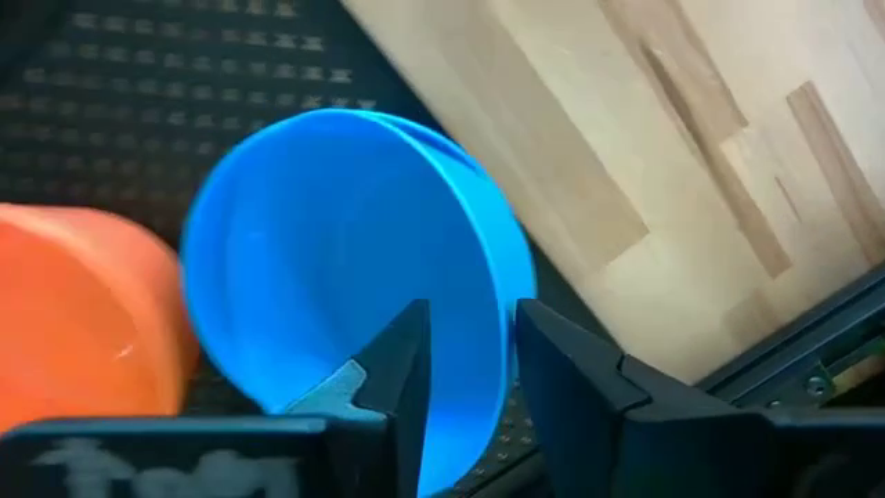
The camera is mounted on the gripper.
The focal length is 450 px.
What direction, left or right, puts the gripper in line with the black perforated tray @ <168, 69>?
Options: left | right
left
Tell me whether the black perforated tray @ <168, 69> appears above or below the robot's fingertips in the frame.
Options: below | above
above
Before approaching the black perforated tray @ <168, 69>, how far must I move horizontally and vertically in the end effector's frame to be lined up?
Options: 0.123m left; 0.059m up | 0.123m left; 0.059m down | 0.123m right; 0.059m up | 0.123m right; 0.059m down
0.123m left; 0.059m up
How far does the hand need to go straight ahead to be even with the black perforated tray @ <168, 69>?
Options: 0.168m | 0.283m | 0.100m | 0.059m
0.100m
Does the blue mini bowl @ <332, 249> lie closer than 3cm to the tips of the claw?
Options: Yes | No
No
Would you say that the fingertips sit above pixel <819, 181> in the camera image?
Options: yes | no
no
